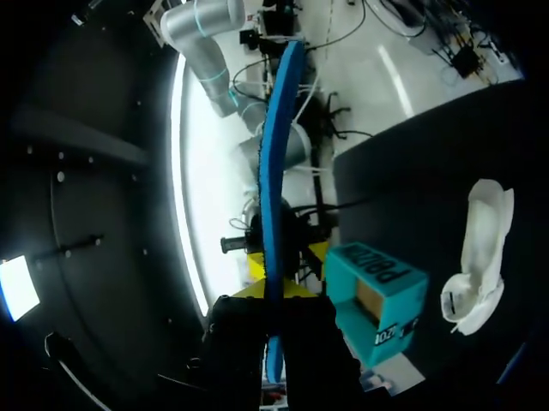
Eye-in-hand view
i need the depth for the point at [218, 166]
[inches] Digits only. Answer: 118
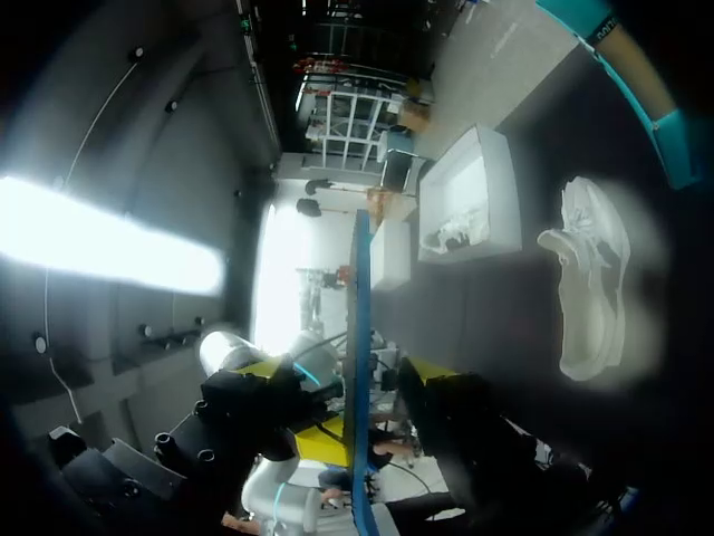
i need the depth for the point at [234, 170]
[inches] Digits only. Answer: 148
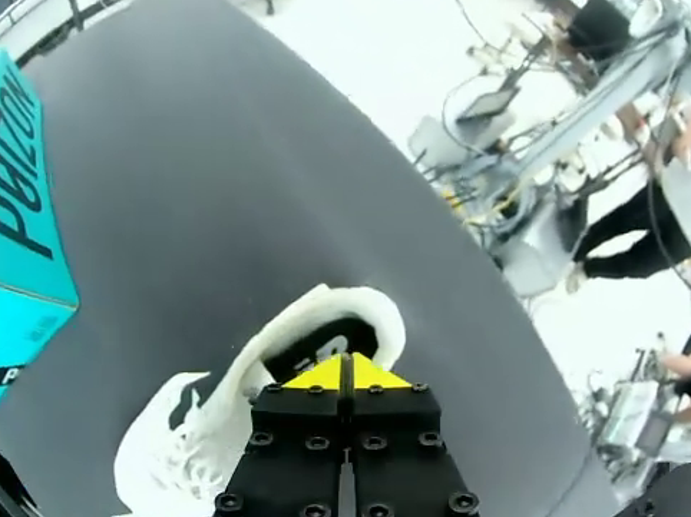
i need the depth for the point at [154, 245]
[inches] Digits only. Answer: 10
